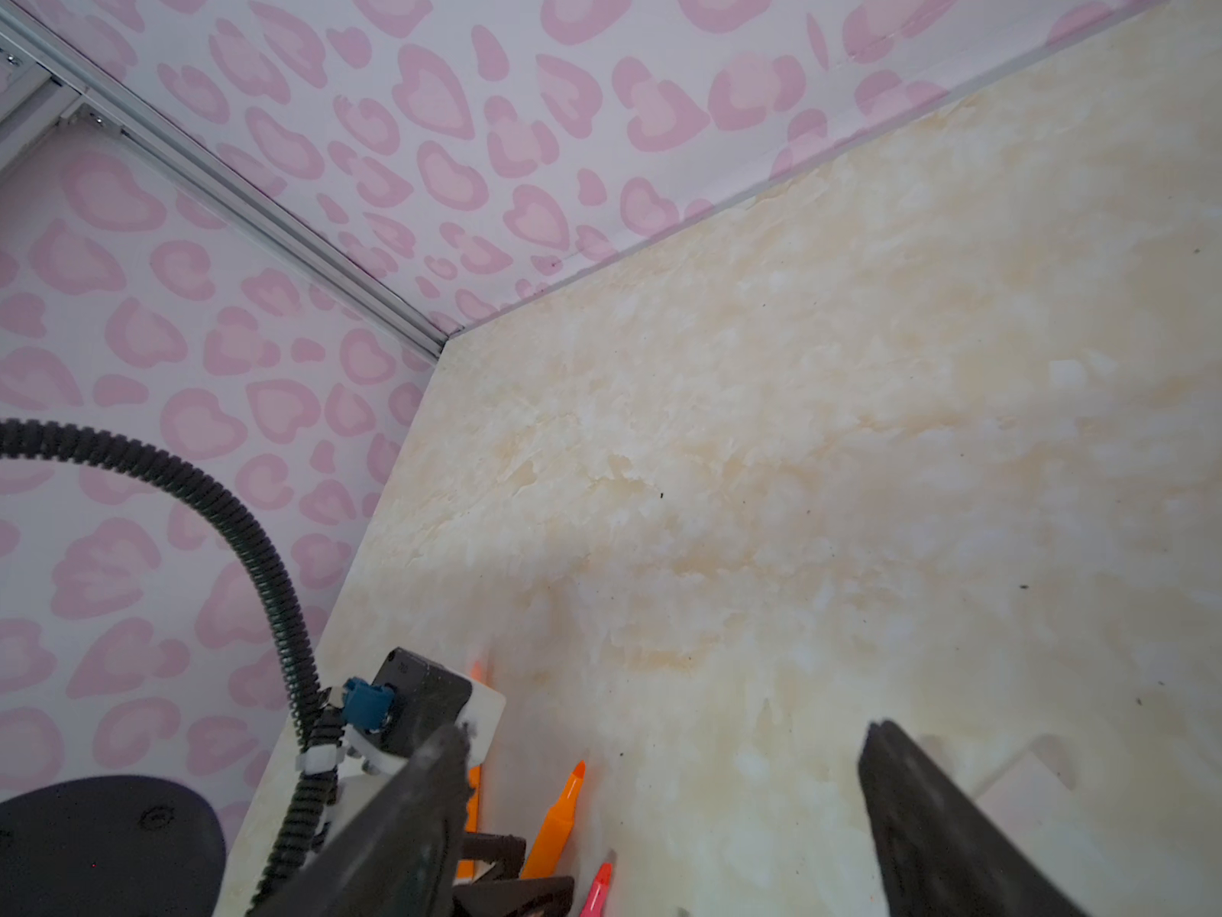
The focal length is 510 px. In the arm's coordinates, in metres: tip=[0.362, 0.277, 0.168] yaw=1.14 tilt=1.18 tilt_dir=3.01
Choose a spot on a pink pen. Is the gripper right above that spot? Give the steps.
Pink pen: pixel (602, 876)
Where the gripper would land: (898, 800)
Offset right in the image ≈ -0.142 m
Offset up in the image ≈ -0.024 m
Image right, in the arm's axes = (cos(yaw), sin(yaw)) = (cos(1.14), sin(1.14)) = (0.418, 0.909)
Image up, in the arm's axes = (-sin(yaw), cos(yaw)) = (-0.909, 0.418)
Move = offset right × image right + offset up × image up = -0.142 × (0.418, 0.909) + (-0.024) × (-0.909, 0.418) = (-0.038, -0.139) m
Target = tip + move = (0.362, 0.277) + (-0.038, -0.139) = (0.324, 0.138) m
Distance to move = √((-0.038)² + (-0.139)²) = 0.144 m
Lined up (within 0.02 m)? 0.144 ≥ 0.02, so no
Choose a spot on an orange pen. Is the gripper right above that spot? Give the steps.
Orange pen: pixel (556, 829)
Where the gripper would land: (898, 800)
Offset right in the image ≈ -0.172 m
Offset up in the image ≈ -0.006 m
Image right, in the arm's axes = (cos(yaw), sin(yaw)) = (cos(1.14), sin(1.14)) = (0.418, 0.909)
Image up, in the arm's axes = (-sin(yaw), cos(yaw)) = (-0.909, 0.418)
Move = offset right × image right + offset up × image up = -0.172 × (0.418, 0.909) + (-0.006) × (-0.909, 0.418) = (-0.066, -0.159) m
Target = tip + move = (0.362, 0.277) + (-0.066, -0.159) = (0.296, 0.118) m
Distance to move = √((-0.066)² + (-0.159)²) = 0.172 m
Lined up (within 0.02 m)? 0.172 ≥ 0.02, so no
